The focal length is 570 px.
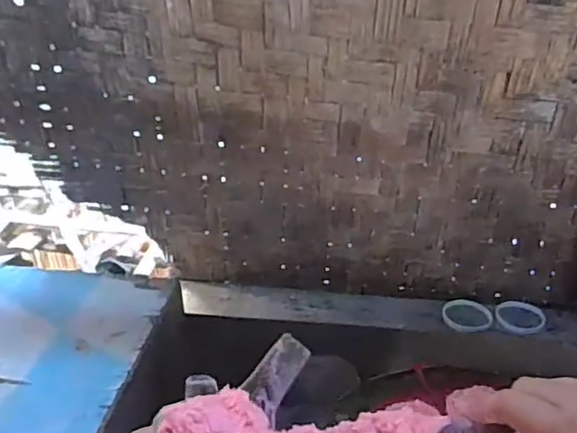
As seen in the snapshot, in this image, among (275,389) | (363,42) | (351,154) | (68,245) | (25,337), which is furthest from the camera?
(68,245)

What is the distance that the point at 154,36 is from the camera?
908mm

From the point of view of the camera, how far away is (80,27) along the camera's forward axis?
36.59 inches

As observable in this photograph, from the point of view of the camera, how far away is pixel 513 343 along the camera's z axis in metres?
0.943

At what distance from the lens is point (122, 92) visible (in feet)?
3.168

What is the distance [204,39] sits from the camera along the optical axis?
891 millimetres

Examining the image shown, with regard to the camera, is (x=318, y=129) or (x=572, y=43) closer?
(x=572, y=43)

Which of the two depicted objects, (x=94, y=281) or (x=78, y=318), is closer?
(x=78, y=318)

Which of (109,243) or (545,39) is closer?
(545,39)

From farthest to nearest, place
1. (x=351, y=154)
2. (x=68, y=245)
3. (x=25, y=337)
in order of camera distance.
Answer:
(x=68, y=245) > (x=351, y=154) > (x=25, y=337)

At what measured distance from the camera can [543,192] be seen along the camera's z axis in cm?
92.8

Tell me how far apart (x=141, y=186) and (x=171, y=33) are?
26.5cm

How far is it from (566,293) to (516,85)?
0.401 m

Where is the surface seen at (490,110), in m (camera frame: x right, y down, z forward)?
(0.309, -0.157, 0.856)

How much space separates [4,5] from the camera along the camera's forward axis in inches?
36.86

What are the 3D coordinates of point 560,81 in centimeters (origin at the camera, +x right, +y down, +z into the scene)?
(40.4, -19.7, 82.8)

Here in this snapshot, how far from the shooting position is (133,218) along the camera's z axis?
107.1 cm

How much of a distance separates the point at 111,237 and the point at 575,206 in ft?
2.934

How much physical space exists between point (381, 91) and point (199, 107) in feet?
0.932

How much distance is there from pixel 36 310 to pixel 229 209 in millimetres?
354

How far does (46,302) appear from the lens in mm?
807

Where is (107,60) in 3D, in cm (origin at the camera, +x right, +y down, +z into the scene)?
(-26.4, -22.9, 94.7)

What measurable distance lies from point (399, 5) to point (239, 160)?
1.132 feet
